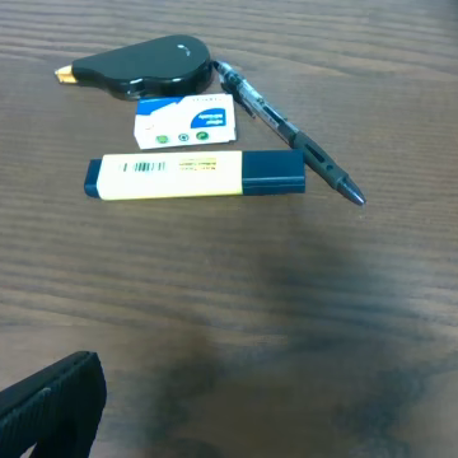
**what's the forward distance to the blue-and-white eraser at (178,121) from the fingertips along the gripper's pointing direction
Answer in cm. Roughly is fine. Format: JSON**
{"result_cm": 16}

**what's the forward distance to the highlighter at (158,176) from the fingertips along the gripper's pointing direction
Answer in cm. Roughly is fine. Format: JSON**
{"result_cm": 13}

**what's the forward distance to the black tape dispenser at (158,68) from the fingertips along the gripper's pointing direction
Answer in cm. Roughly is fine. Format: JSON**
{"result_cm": 20}

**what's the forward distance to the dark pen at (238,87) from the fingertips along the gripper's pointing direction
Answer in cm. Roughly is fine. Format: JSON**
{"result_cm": 20}

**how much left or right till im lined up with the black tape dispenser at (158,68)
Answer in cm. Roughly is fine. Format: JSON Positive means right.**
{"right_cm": -8}

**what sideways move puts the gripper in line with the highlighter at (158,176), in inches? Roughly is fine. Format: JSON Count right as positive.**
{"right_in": -3}

